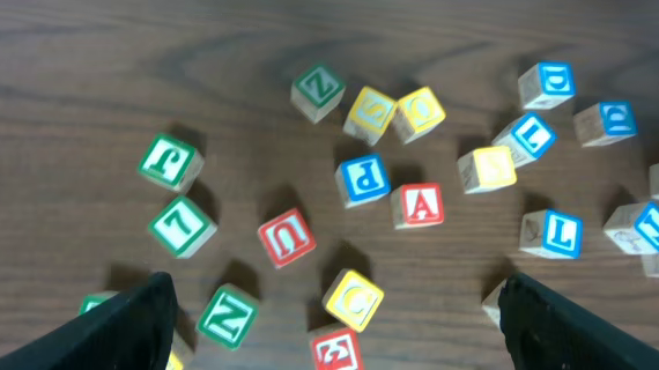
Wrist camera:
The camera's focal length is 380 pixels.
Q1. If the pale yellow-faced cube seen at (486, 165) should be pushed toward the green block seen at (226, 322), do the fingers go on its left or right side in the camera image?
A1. Right.

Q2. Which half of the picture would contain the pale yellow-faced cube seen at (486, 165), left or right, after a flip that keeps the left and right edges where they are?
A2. Right.

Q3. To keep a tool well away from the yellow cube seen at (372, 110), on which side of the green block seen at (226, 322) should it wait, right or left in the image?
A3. Left.

